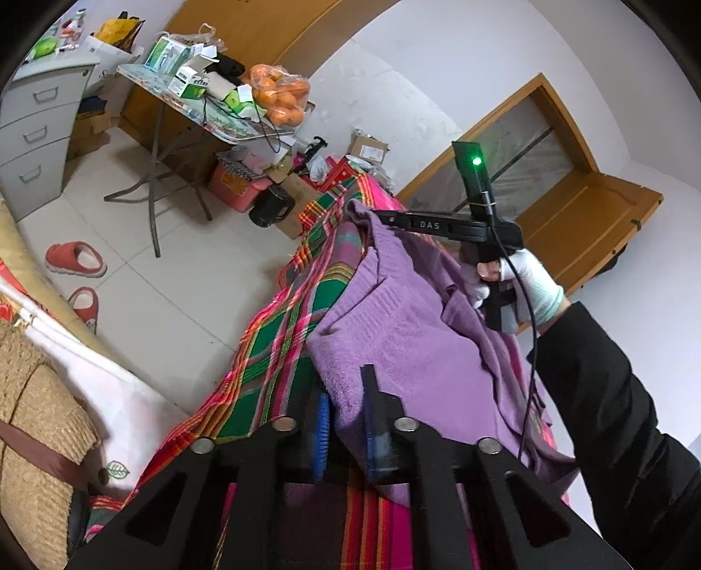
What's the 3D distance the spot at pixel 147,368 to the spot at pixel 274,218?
1066 mm.
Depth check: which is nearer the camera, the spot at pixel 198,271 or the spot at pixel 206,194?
The spot at pixel 198,271.
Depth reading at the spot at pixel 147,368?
608 mm.
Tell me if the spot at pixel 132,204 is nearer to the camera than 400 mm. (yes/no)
No.
